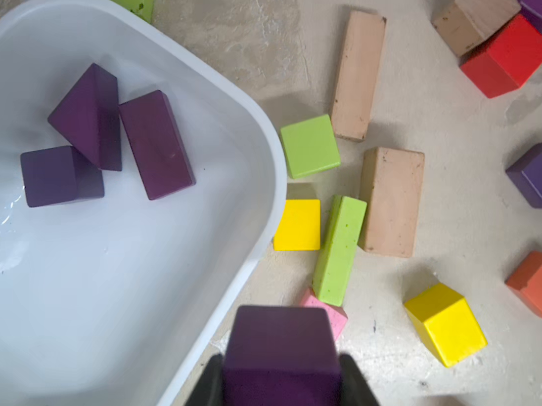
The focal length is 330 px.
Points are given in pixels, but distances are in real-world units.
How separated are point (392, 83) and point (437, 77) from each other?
31 mm

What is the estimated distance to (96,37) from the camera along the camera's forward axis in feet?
0.594

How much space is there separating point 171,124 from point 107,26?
0.057 metres

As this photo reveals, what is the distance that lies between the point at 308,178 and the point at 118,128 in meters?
0.125

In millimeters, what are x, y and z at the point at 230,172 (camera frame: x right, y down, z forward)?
(-26, -20, 217)

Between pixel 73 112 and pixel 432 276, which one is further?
pixel 432 276

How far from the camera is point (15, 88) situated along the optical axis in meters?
0.177

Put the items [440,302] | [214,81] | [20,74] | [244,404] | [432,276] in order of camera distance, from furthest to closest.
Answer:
[432,276]
[440,302]
[20,74]
[214,81]
[244,404]

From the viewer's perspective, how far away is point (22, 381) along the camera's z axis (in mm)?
228

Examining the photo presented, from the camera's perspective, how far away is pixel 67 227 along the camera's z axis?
0.221 m

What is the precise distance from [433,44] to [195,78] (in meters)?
0.158

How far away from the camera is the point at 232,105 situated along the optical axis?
16.5cm

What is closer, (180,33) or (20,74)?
(20,74)

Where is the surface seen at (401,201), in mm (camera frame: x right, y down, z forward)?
(76, -1, 190)

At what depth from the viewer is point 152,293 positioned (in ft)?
0.733

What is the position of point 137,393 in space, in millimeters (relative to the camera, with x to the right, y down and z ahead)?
(-85, 114, 225)

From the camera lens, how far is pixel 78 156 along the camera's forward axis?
195mm

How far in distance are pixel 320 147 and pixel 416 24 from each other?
0.108 metres

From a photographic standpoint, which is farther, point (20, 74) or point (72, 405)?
point (72, 405)

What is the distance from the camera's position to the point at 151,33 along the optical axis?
0.502 feet

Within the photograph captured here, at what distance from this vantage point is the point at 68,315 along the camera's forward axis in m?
0.226

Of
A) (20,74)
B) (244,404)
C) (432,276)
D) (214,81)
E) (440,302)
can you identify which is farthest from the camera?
(432,276)

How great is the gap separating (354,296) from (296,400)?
15.5 cm
